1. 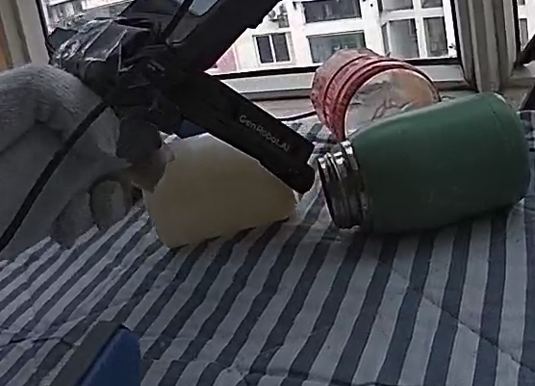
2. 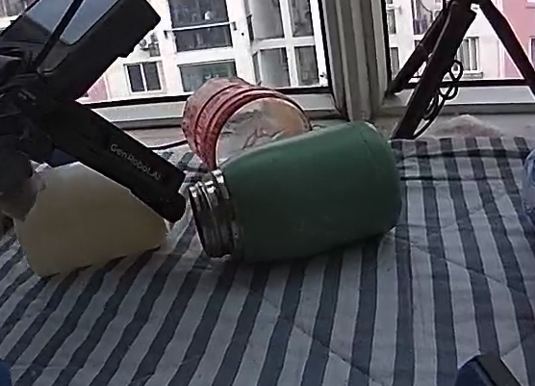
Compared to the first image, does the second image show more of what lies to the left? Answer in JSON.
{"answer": "no"}
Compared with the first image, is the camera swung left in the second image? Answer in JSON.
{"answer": "no"}
